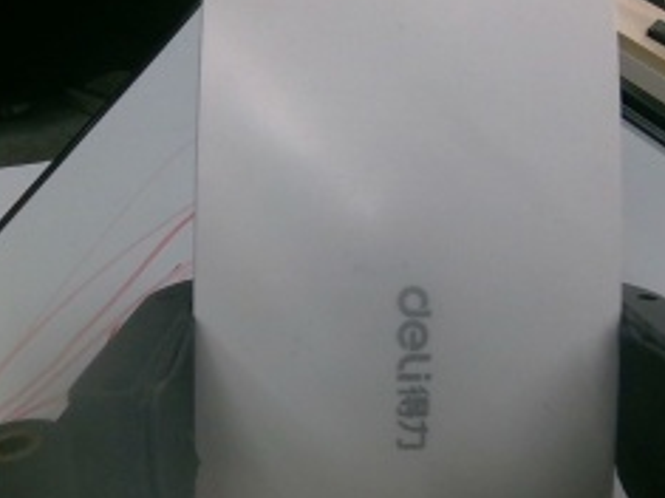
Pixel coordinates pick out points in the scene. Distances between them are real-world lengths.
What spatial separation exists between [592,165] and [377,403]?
4.5 cm

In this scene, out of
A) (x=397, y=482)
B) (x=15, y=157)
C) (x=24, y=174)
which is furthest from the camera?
(x=15, y=157)

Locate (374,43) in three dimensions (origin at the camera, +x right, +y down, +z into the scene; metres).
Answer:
(0.006, -0.029, 0.090)

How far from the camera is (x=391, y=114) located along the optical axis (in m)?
0.09

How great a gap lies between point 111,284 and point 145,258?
0.047 feet

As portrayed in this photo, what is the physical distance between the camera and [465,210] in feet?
0.28

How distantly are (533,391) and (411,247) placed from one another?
0.086 ft

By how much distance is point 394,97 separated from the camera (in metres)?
0.09

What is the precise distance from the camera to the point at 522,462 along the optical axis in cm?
8.3

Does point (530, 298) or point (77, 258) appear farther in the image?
point (77, 258)

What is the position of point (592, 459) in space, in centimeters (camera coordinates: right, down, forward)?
(3.7, 3.0, 8.5)

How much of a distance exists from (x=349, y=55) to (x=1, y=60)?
4.165 feet

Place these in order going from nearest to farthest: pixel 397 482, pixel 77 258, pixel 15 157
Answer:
pixel 397 482, pixel 77 258, pixel 15 157

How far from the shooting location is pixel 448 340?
0.08 m

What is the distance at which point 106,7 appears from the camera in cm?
120.2

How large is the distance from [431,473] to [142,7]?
4.354 ft

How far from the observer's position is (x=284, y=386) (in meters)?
0.08

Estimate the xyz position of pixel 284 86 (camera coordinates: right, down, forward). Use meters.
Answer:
(-0.007, -0.023, 0.089)

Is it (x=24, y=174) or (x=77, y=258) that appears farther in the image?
(x=24, y=174)

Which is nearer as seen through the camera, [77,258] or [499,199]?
[499,199]

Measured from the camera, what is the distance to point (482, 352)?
8.4 cm

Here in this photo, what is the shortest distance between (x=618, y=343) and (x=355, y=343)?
37 mm

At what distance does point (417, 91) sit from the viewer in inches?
3.48
